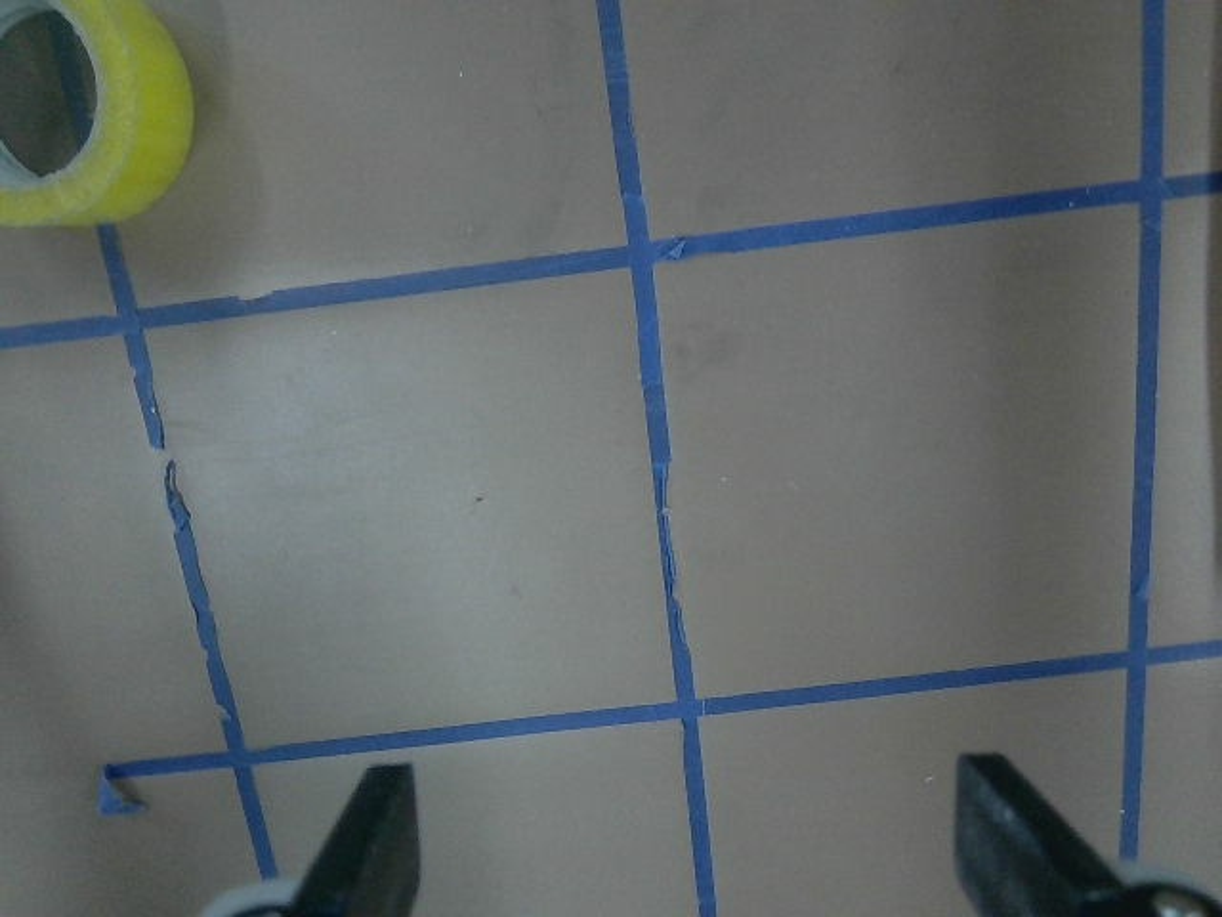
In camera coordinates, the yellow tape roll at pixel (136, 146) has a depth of 36.3 centimetres.
